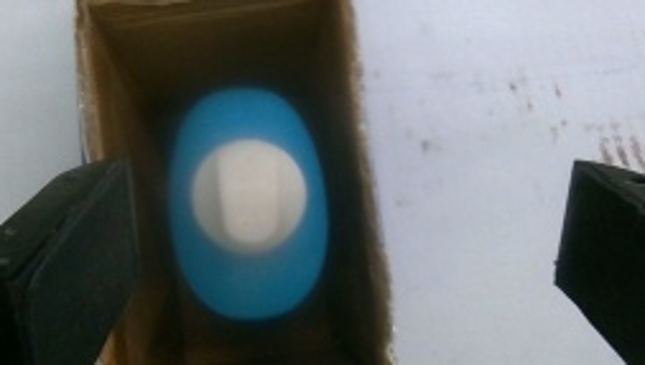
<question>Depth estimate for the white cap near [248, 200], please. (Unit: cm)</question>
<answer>approx. 17 cm</answer>
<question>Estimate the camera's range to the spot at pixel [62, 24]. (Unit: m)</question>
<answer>approx. 0.36 m</answer>
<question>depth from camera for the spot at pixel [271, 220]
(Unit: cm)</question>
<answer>approx. 17 cm</answer>
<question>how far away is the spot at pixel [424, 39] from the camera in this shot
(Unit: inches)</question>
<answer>approx. 15 in</answer>
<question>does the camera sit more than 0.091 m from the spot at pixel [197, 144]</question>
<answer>yes</answer>
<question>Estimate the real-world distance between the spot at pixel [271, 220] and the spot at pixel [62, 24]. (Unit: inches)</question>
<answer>approx. 11 in</answer>
